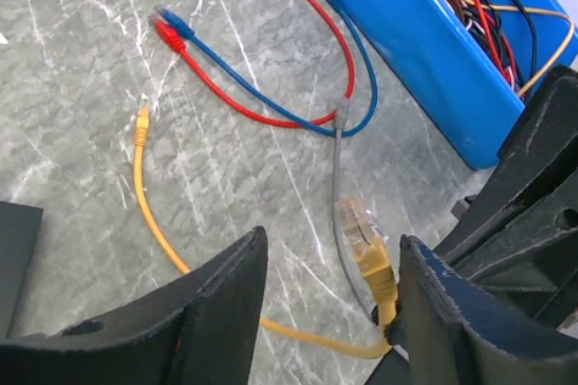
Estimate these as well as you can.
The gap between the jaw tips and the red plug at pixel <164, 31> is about 38.1 cm.
